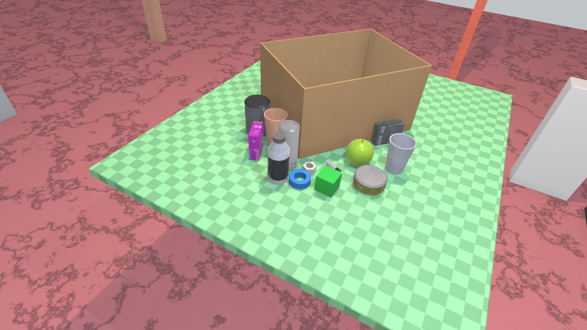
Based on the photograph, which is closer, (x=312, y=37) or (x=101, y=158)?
(x=312, y=37)

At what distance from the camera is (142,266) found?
1397 mm

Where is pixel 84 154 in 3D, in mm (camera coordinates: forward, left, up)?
(1901, 1176, 57)

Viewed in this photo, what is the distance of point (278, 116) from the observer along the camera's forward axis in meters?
0.966

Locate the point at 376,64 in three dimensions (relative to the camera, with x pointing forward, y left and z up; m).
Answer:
(1.159, -0.285, 0.346)

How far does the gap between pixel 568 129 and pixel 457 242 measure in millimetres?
1320

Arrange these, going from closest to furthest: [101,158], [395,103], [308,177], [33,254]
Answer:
[308,177], [395,103], [33,254], [101,158]

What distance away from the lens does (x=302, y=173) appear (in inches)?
34.81

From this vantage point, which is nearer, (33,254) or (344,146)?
(344,146)

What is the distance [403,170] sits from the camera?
93.8cm

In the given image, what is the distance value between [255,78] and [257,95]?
336mm

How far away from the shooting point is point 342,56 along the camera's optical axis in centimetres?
116.4

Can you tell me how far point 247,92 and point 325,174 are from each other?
0.535 metres

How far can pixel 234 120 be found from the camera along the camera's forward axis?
1080 mm

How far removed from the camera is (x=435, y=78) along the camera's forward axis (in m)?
1.381

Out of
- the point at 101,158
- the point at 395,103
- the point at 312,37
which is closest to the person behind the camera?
the point at 395,103

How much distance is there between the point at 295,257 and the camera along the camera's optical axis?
710 millimetres

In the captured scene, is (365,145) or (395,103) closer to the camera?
(365,145)

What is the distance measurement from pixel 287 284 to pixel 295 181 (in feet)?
2.227

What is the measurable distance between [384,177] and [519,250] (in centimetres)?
112.8

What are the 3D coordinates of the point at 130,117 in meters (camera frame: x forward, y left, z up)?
(2.198, 1.061, 0.310)

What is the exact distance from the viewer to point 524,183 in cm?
186.5

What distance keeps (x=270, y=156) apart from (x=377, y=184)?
0.274 metres
